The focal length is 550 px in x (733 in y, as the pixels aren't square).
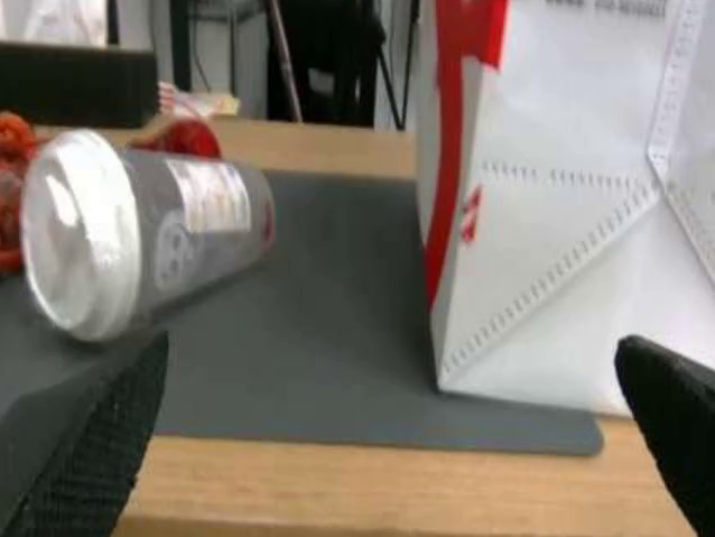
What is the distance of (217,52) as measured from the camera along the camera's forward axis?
1864 mm

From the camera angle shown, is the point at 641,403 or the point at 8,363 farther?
the point at 8,363

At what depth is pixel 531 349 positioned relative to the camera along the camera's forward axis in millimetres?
274

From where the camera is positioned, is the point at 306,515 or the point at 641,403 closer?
the point at 641,403

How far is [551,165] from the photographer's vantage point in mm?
252

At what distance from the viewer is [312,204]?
536 millimetres

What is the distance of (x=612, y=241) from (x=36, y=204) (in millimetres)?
300

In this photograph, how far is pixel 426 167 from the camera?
0.367 metres

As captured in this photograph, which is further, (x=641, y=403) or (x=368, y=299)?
(x=368, y=299)

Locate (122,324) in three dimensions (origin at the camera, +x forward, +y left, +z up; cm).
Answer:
(30.0, 13.0, -2.4)

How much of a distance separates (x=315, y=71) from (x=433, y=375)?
2.595 meters

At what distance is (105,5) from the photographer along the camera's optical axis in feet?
2.447

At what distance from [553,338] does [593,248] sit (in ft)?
0.123

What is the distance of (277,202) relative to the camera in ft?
1.762

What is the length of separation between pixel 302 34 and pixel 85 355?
2589 millimetres

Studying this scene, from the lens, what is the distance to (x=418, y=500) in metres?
0.226

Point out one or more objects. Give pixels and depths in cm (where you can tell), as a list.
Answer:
- bag (656, 153): 24.9 cm
- clear cup (141, 234)

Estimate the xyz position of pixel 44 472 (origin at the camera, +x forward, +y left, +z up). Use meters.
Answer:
(0.076, 0.045, -0.022)
